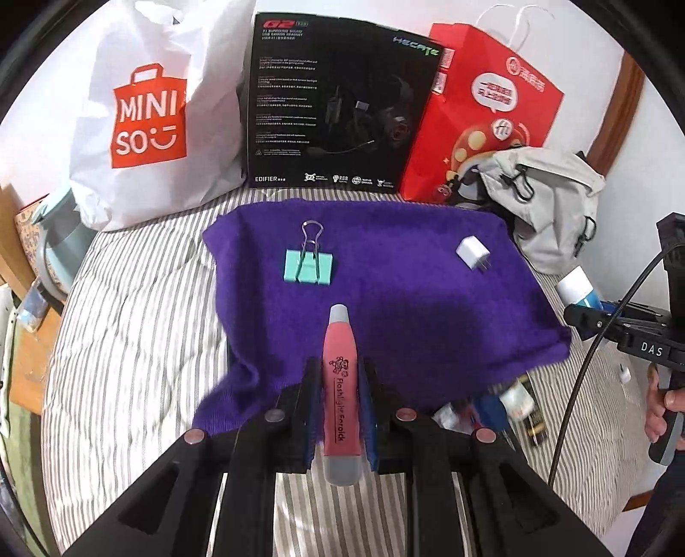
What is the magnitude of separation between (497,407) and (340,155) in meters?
0.32

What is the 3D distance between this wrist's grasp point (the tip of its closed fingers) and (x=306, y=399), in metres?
0.05

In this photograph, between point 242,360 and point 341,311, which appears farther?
point 242,360

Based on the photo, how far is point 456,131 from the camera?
261mm

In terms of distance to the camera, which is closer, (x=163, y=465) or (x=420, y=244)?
(x=163, y=465)

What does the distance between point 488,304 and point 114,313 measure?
394 millimetres

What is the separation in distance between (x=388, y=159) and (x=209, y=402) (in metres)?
0.34

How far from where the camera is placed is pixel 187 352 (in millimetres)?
187

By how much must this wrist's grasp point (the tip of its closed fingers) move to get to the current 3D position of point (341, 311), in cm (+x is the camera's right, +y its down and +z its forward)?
(0.1, -2.7, 0.6)

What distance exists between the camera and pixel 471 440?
63 millimetres

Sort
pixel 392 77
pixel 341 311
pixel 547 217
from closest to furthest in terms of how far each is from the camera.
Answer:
pixel 341 311
pixel 392 77
pixel 547 217

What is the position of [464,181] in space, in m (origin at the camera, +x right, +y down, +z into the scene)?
(0.182, -0.166, 0.321)

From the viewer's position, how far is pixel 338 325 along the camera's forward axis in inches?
5.09

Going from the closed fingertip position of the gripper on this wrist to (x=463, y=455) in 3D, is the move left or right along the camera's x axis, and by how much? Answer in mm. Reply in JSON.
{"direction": "right", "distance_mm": 36}

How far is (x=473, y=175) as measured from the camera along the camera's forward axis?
312mm

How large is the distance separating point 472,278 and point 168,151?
1.163ft

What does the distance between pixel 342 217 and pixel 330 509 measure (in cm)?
26.5

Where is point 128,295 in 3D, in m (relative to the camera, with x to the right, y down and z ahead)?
(-0.213, -0.002, 0.203)

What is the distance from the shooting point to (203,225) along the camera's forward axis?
0.889 ft

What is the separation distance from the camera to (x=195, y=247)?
9.85 inches

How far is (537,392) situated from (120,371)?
1.334 ft

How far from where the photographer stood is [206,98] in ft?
0.55

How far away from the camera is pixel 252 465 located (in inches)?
2.09

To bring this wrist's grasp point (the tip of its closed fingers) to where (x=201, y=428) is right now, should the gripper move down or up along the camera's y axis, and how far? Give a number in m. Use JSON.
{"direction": "down", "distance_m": 0.036}

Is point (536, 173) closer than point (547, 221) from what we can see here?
Yes

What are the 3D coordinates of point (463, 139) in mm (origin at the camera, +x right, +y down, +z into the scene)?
(162, -204, 268)

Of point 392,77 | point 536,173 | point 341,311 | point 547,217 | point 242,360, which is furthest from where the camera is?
point 547,217
